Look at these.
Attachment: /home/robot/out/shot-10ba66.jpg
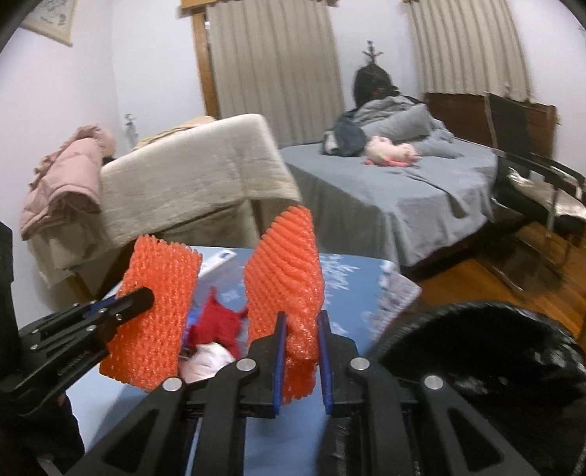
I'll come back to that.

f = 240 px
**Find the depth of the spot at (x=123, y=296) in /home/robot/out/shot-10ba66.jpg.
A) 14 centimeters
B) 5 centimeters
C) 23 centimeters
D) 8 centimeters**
A

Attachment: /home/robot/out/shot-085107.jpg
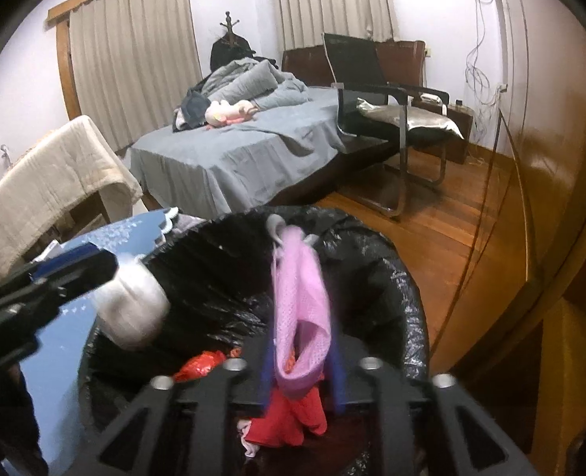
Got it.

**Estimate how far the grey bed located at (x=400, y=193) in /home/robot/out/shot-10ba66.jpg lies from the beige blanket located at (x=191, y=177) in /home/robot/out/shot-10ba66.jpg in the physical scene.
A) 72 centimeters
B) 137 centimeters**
A

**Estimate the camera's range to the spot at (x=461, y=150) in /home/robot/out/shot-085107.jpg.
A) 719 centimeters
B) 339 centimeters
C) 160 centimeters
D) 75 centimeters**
C

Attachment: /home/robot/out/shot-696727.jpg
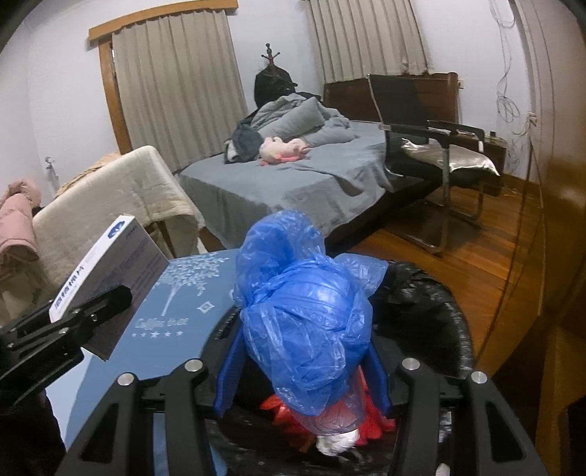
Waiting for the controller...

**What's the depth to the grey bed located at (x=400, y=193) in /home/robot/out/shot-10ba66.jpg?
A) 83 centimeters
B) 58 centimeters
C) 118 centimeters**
A

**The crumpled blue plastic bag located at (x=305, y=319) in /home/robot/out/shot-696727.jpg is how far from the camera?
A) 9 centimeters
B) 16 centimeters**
A

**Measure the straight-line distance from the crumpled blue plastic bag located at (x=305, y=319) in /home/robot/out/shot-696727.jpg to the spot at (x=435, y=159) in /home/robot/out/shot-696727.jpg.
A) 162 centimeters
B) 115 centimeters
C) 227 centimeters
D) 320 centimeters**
B

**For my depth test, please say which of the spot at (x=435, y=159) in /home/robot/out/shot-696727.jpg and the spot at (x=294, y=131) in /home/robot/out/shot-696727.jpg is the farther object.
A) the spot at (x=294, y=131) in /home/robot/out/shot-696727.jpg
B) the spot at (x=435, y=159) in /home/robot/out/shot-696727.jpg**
A

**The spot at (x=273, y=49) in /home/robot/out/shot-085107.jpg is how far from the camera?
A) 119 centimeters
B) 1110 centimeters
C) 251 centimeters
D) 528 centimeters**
C

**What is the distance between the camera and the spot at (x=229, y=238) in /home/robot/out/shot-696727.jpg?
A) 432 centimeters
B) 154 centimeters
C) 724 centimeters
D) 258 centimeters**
B

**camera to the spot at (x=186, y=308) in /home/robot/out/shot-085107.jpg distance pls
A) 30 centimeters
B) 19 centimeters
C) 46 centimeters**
A

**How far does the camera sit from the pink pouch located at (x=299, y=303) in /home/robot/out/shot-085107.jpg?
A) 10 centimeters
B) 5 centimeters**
A

